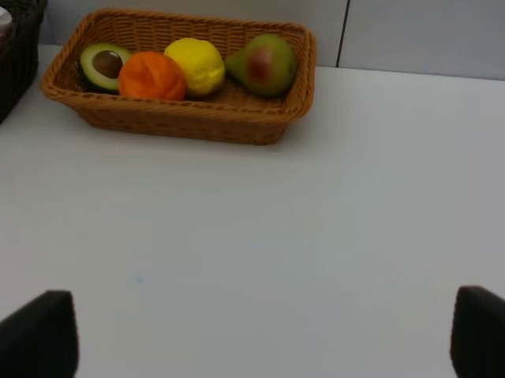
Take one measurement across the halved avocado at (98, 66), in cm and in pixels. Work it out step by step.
Actual size ~ 4.6 cm
Edge pixels: (79, 60), (118, 73)
Apparent size = sqrt((118 - 79)**2 + (73 - 60)**2) = 41 px
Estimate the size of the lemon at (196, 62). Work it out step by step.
Actual size ~ 6.8 cm
Edge pixels: (183, 39), (213, 91)
Apparent size = sqrt((213 - 183)**2 + (91 - 39)**2) = 60 px
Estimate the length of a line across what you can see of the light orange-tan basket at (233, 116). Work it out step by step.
Actual size ~ 28.5 cm
Edge pixels: (50, 65), (313, 87)
Apparent size = sqrt((313 - 50)**2 + (87 - 65)**2) = 264 px
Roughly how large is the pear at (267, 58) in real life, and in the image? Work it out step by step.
Actual size ~ 7.0 cm
Edge pixels: (246, 87), (283, 39)
Apparent size = sqrt((283 - 246)**2 + (87 - 39)**2) = 61 px
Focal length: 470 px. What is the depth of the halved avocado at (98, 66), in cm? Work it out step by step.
Depth = focal length * actual size / apparent size = 470 * 4.6 / 41 = 52.7 cm
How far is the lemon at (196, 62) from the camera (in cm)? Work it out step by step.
Depth = focal length * actual size / apparent size = 470 * 6.8 / 60 = 53.3 cm
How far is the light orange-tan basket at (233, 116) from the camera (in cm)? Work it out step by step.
Depth = focal length * actual size / apparent size = 470 * 28.5 / 264 = 50.7 cm
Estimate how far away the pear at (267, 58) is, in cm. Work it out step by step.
Depth = focal length * actual size / apparent size = 470 * 7.0 / 61 = 53.9 cm
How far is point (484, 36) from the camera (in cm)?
59.7
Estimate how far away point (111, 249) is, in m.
0.43
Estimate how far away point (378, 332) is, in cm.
37.6
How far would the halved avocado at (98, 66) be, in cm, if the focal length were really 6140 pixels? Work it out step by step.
Depth = focal length * actual size / apparent size = 6140 * 4.6 / 41 = 688.9 cm
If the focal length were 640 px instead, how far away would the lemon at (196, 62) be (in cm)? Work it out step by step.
Depth = focal length * actual size / apparent size = 640 * 6.8 / 60 = 72.5 cm
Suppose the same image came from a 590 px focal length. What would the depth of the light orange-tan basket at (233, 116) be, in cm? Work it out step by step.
Depth = focal length * actual size / apparent size = 590 * 28.5 / 264 = 63.7 cm
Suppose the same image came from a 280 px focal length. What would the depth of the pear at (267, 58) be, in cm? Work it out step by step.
Depth = focal length * actual size / apparent size = 280 * 7.0 / 61 = 32.1 cm
